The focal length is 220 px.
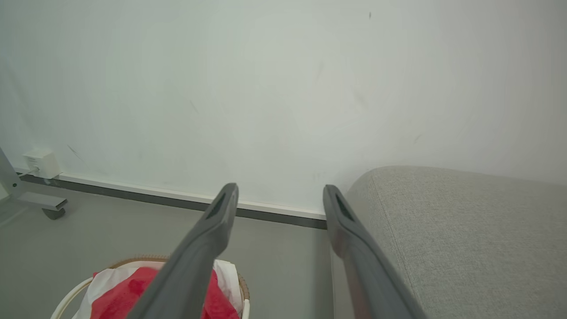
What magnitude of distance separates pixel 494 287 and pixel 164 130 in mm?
742

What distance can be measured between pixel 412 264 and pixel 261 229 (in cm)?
52.2

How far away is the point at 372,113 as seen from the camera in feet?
1.684

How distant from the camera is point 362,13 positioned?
1.363ft

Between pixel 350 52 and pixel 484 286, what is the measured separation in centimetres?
45.8

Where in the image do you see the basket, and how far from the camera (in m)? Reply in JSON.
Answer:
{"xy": [70, 297], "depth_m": 0.332}

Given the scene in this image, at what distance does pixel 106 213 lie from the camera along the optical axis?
726 mm

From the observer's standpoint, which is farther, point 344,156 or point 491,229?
point 344,156

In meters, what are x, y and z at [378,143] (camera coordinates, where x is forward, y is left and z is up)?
(0.550, -0.249, 0.085)

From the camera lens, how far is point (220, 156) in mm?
643

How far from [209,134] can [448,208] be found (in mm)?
567

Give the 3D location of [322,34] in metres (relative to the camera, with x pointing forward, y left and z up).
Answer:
(0.445, -0.086, 0.299)

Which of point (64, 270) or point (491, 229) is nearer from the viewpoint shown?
point (491, 229)

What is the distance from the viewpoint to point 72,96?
23.85 inches

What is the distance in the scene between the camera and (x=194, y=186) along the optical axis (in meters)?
0.721

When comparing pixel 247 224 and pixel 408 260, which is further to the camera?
pixel 247 224

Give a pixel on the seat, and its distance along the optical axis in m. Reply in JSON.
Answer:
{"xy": [464, 230], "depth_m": 0.266}

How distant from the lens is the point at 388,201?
34.9 centimetres

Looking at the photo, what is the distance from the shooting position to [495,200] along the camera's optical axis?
307 mm
